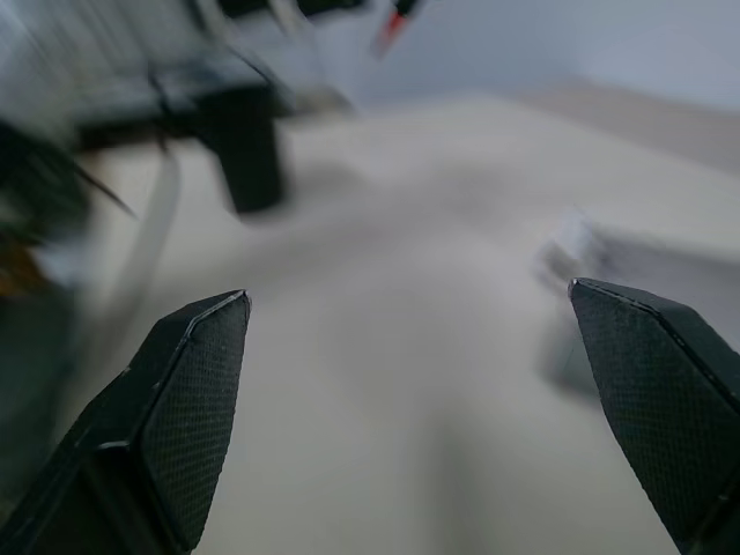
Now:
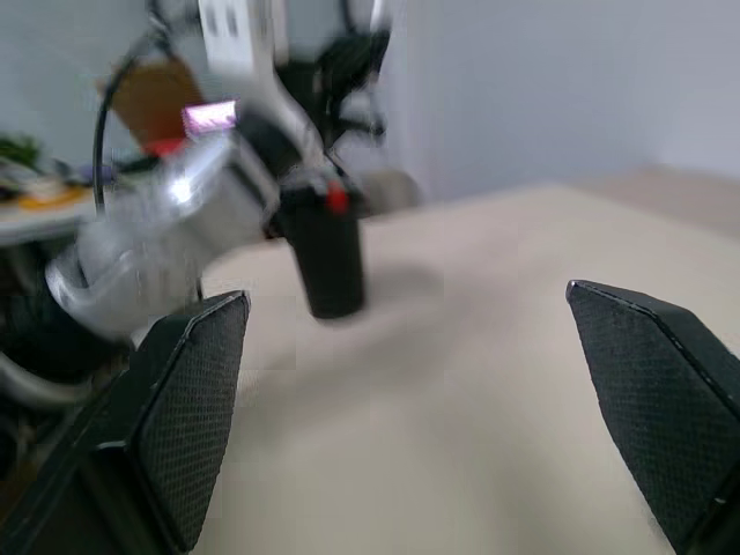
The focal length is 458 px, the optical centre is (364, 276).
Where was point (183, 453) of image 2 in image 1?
on the gripper
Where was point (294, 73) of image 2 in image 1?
out of view
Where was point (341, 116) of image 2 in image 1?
out of view
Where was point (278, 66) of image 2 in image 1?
out of view
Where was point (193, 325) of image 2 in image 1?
on the gripper
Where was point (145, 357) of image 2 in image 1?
on the gripper
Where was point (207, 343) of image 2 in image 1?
on the gripper
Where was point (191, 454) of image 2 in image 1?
on the gripper
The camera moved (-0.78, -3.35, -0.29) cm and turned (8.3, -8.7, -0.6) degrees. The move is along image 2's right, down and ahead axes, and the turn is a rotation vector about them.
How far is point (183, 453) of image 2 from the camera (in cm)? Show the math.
Same point in image 1: it moves with the camera, so can't triangulate
Depth by eye ≈ 6.6 cm
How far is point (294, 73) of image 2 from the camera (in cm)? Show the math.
Same point in image 1: out of view, so can't triangulate
Depth by eye ≈ 25.9 cm
